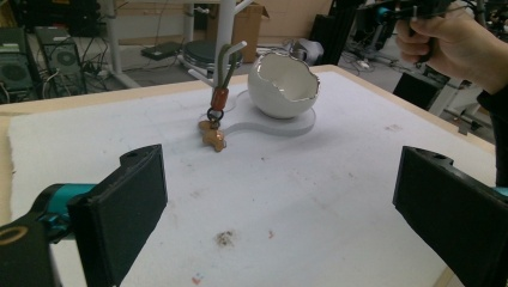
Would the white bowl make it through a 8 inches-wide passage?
yes
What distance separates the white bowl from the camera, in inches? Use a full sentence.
From the viewpoint of this photo, the white bowl is 20.8 inches away.
